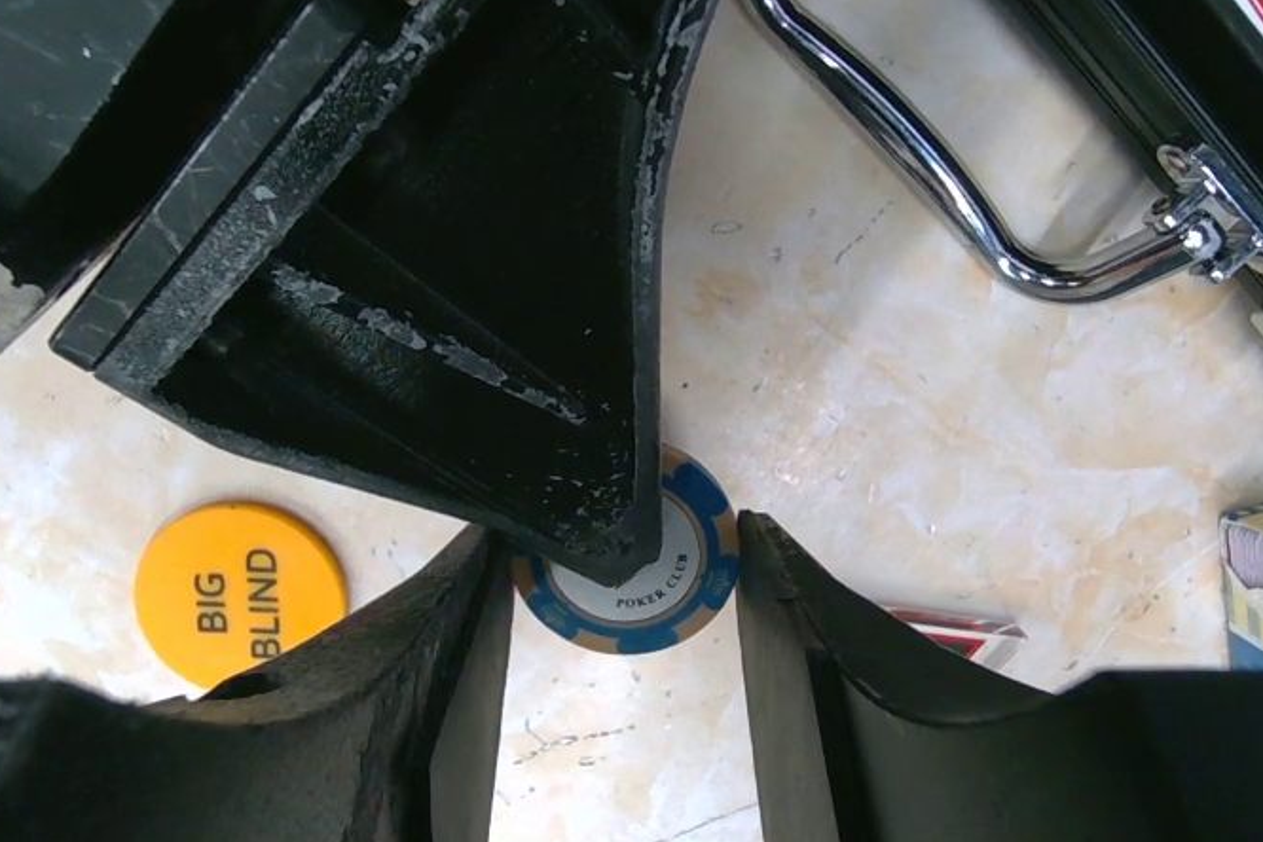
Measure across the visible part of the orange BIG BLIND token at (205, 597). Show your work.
Real size ≈ 4.9 cm
Edges: (141, 630), (322, 539)
Apparent size = √((322 − 141)² + (630 − 539)²) = 203 px
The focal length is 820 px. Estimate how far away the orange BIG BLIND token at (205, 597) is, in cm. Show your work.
Depth = focal length × real size / apparent size = 820 × 4.9 / 203 = 19.8 cm
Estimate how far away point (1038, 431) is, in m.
0.20
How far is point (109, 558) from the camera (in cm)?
19.2
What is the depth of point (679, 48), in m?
0.08
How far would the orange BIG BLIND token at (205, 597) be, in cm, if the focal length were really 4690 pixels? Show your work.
Depth = focal length × real size / apparent size = 4690 × 4.9 / 203 = 113.2 cm
